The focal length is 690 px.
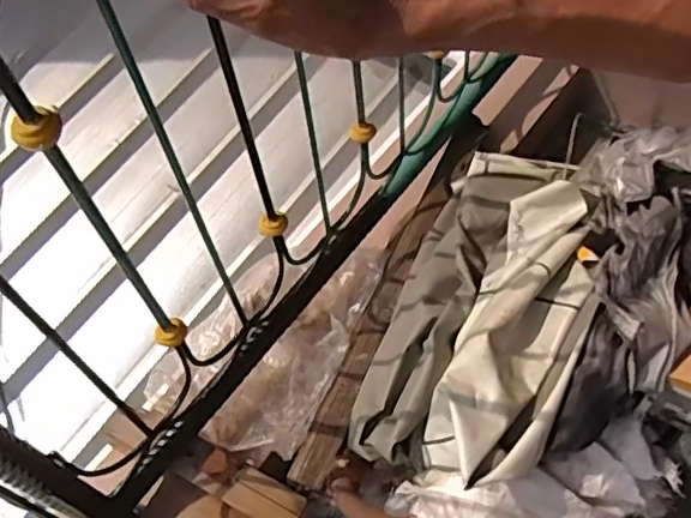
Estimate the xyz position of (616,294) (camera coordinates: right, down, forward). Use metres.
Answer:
(0.331, 0.043, 0.841)

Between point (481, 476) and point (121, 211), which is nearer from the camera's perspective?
point (481, 476)

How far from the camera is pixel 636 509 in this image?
2.902ft

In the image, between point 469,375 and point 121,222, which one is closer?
point 469,375

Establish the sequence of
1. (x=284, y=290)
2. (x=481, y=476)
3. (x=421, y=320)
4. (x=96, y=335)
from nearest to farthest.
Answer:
(x=481, y=476) → (x=421, y=320) → (x=284, y=290) → (x=96, y=335)

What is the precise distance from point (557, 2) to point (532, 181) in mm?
793

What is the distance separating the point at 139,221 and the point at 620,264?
1.359 meters

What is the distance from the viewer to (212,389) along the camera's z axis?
1.069 m

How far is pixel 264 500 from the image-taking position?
3.372 ft

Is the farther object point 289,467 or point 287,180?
point 287,180

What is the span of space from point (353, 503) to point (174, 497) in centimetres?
27.9

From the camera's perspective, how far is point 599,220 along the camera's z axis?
1059 mm

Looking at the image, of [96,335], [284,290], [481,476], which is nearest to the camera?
[481,476]

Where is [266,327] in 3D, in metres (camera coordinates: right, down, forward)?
(-0.126, 0.111, 1.102)

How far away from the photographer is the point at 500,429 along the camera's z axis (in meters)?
0.818

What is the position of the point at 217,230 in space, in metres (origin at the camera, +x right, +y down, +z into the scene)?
(-0.322, -0.071, 1.733)

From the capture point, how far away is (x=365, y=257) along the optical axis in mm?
1229

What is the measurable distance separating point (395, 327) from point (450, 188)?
34.0 cm

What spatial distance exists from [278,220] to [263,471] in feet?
1.305

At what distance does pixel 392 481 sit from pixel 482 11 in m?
0.903

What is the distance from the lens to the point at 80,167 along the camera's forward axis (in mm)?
2018

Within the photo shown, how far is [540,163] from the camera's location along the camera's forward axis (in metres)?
1.332

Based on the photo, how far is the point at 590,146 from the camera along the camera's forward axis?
1284 millimetres
